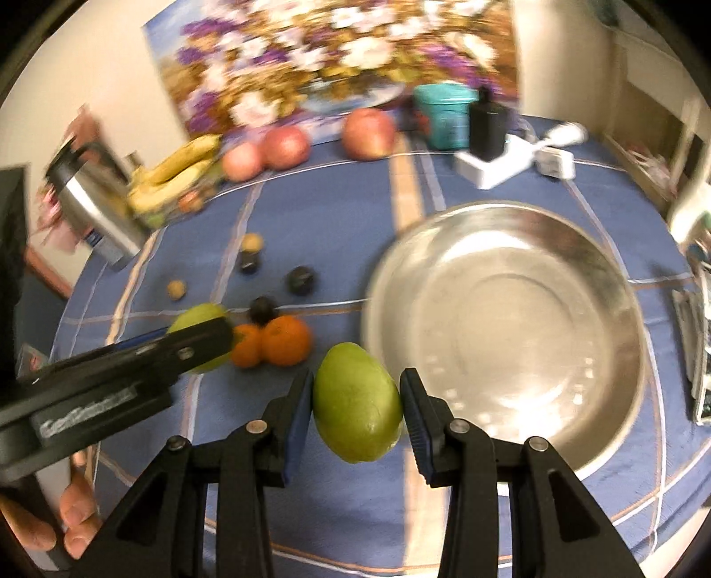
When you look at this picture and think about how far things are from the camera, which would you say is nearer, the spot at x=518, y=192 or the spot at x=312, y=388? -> the spot at x=312, y=388
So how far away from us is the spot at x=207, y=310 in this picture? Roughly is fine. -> 6 in
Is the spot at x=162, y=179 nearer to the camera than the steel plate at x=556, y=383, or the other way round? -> the steel plate at x=556, y=383
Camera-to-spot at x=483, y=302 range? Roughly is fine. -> 8 in
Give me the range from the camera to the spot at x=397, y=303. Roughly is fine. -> 8 in
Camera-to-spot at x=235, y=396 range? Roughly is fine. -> 8 in
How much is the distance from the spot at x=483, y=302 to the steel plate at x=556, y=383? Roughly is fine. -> 4 in
